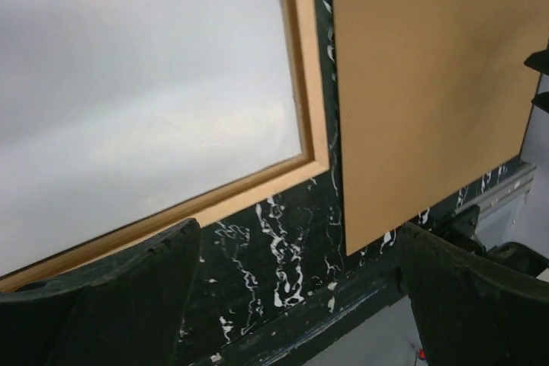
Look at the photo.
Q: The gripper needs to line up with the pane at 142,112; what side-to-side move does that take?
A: 10.9 cm left
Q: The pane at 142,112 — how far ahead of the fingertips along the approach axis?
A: 10.2 cm
